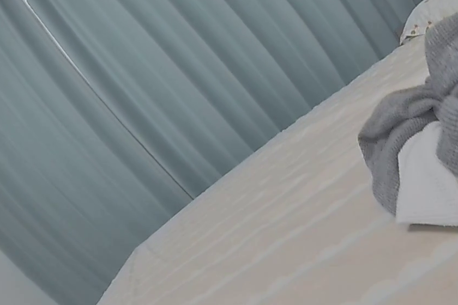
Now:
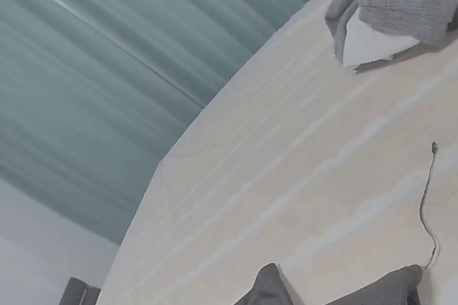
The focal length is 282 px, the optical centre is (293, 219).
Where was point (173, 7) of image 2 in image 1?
[180, 90]
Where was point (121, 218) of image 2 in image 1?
[88, 294]
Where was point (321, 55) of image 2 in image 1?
[343, 182]
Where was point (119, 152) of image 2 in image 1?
[98, 226]
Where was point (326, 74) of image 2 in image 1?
[356, 215]
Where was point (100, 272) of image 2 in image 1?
out of view
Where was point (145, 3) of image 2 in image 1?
[153, 80]
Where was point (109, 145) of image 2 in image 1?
[90, 216]
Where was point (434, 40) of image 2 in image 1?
out of view
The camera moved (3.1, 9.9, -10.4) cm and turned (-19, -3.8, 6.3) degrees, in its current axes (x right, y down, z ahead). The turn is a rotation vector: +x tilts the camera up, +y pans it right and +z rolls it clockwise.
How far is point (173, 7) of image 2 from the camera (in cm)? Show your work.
Match in image 1: (180, 90)
Lens distortion: too large to triangulate
Estimated depth ≈ 113.4 cm
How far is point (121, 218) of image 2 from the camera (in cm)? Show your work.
Match in image 1: (88, 294)
Lens distortion: too large to triangulate
Estimated depth ≈ 216.8 cm
